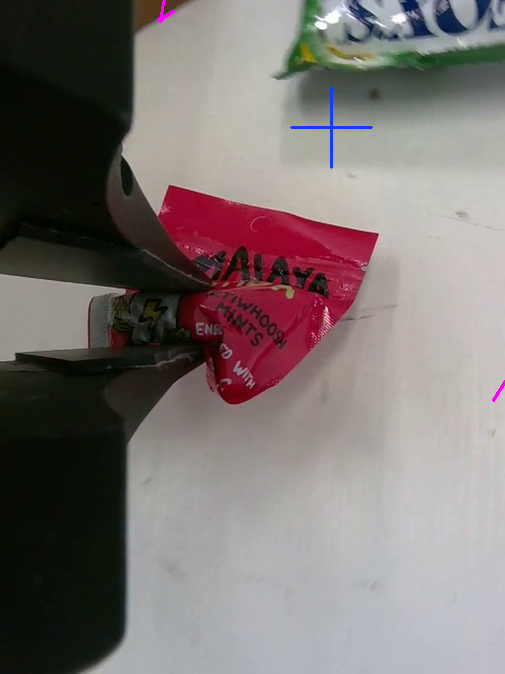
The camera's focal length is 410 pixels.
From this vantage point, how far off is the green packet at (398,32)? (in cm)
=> 17.4
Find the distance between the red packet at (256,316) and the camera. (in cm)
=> 13.3
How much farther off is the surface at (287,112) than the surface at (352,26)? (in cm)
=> 2.7
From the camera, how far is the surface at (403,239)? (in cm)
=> 18.0
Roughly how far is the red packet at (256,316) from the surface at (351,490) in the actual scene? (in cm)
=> 8.4
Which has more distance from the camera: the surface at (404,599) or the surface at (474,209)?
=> surface at (474,209)
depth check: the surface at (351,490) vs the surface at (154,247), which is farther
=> surface at (351,490)
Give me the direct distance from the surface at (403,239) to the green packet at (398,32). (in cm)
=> 8.8
